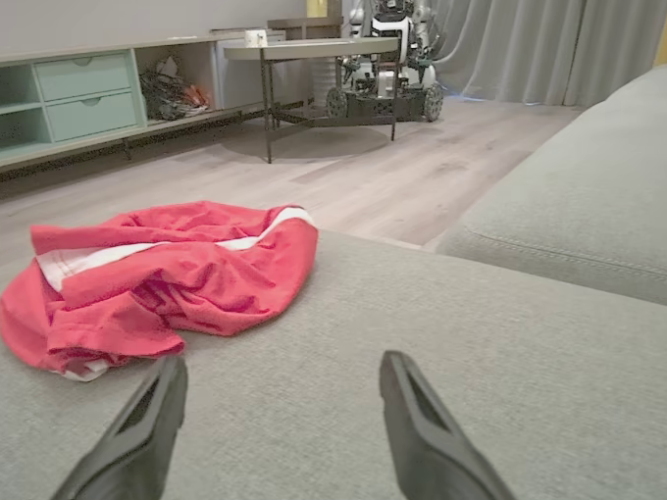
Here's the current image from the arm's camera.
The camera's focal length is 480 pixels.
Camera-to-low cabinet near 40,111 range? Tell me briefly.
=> About 184.4 centimeters.
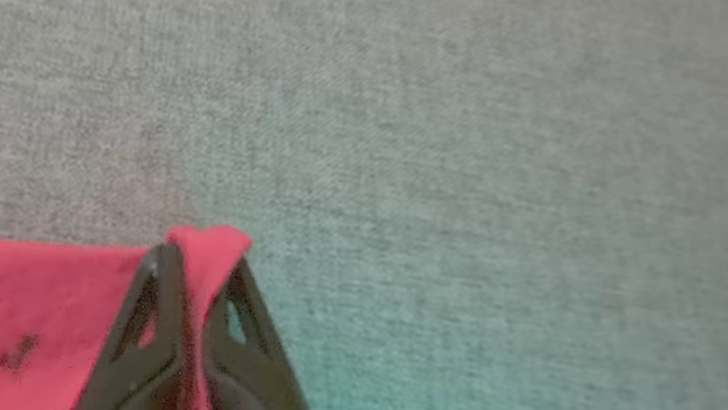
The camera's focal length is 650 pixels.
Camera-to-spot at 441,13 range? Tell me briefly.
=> About 14.6 centimeters.
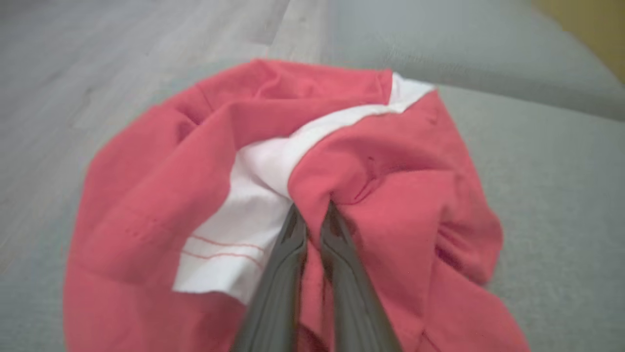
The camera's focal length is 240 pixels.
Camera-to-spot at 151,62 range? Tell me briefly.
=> About 81.2 centimeters.
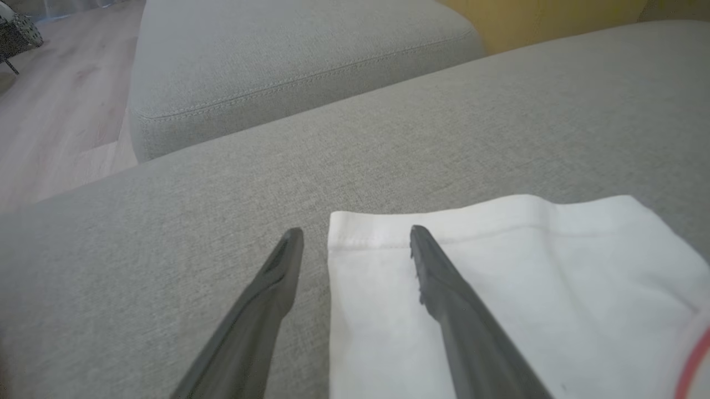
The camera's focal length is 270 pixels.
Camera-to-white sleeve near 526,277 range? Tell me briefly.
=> About 9.8 centimeters.
